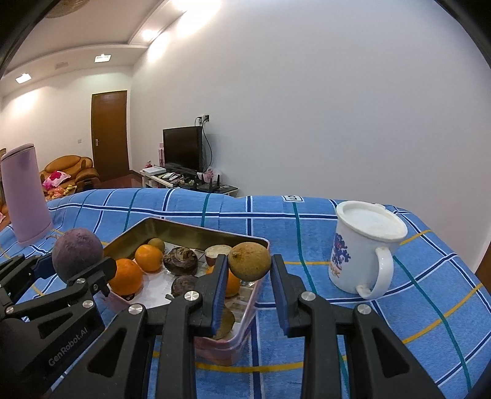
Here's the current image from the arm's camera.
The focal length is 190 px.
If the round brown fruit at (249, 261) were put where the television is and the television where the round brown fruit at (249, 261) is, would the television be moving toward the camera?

yes

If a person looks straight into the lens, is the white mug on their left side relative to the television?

yes

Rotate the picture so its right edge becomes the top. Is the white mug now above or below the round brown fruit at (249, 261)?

above

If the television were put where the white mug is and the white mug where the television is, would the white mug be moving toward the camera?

no

